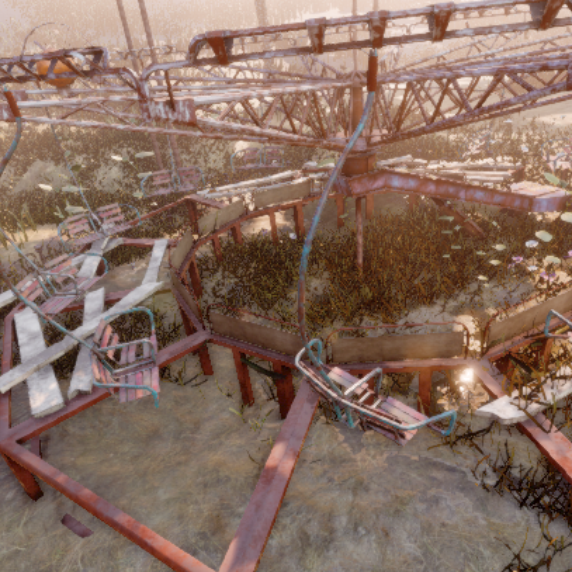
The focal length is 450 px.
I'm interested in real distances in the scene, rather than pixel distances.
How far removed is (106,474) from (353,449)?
312 cm

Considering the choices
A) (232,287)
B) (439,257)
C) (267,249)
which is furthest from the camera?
(267,249)

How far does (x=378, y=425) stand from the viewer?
334cm

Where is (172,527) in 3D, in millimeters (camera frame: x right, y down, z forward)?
(-1213, 2587, 4591)

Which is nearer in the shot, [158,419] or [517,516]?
[517,516]

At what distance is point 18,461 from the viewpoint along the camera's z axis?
4.49m

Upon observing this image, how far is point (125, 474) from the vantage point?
5.53 m

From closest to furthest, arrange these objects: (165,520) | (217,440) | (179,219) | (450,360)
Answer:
(165,520) → (450,360) → (217,440) → (179,219)

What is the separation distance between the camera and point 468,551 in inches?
149

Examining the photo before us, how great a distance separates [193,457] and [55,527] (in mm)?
1663

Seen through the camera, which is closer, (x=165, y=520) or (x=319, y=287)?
(x=165, y=520)

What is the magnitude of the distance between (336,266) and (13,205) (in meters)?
13.8

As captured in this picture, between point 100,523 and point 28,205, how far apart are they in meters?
15.6

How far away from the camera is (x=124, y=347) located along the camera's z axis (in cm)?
493

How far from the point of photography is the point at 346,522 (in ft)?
14.1

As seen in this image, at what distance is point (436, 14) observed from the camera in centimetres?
223

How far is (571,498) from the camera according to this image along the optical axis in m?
3.70

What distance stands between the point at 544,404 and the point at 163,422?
495 cm

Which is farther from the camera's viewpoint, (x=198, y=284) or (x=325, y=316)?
(x=198, y=284)

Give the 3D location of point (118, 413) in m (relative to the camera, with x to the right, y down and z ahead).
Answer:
(-2.53, 1.96, 6.70)

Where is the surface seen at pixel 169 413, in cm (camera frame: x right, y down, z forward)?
(-175, 194, 663)

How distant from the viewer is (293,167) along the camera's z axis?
17001 mm

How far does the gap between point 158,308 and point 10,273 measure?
4.92m
